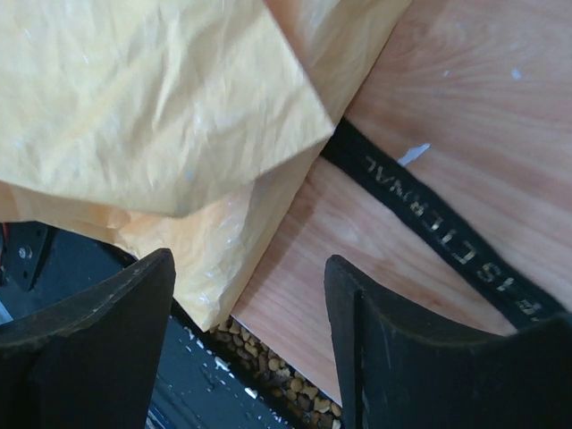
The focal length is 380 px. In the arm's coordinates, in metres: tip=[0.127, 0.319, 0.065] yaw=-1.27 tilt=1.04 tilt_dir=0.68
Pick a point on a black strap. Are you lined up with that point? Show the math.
Black strap: at (521, 299)
Where the gripper would land if it went straight down: (305, 252)
Error right in the image ≈ 0.090 m
Error up in the image ≈ -0.014 m
Image right, in the arm's axes = (cos(yaw), sin(yaw)) = (cos(-1.27), sin(-1.27)) = (0.296, -0.955)
Image up, in the arm's axes = (-sin(yaw), cos(yaw)) = (0.955, 0.296)
Move = error right × image right + error up × image up = 0.090 × (0.296, -0.955) + (-0.014) × (0.955, 0.296) = (0.013, -0.090) m
Target = tip + move = (0.127, 0.319) + (0.013, -0.090) = (0.140, 0.229) m
Length of the move = √(0.013² + (-0.090)²) = 0.091 m
Lined up (within 0.02 m)? 0.091 ≥ 0.02, so no
